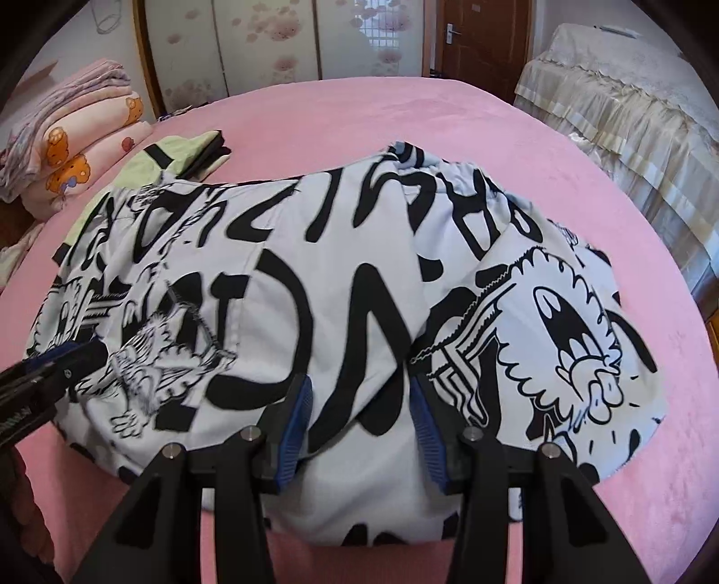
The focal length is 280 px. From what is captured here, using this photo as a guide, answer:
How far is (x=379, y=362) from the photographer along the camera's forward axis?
12.4cm

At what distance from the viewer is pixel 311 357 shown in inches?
5.02

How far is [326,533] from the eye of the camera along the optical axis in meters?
0.09

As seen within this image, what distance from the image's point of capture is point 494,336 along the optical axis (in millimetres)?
139

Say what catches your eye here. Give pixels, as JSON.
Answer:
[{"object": "brown door", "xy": [480, 41]}, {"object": "cream-covered bed", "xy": [629, 134]}]

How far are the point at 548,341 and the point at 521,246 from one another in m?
0.07

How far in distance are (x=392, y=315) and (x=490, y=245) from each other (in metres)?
0.11

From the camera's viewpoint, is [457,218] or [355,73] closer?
[457,218]

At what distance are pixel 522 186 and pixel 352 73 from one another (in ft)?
6.09

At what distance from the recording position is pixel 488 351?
0.443ft

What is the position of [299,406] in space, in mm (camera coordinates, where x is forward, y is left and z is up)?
(96, 22, -36)

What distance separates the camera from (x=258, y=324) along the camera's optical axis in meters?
0.13

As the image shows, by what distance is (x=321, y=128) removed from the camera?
16.18 inches

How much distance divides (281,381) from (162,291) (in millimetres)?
108

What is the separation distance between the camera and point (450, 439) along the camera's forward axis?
78 millimetres

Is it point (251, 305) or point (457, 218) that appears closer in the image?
point (251, 305)

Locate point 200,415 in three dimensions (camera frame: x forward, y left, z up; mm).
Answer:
(107, 74, -49)

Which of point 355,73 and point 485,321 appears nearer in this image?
point 485,321
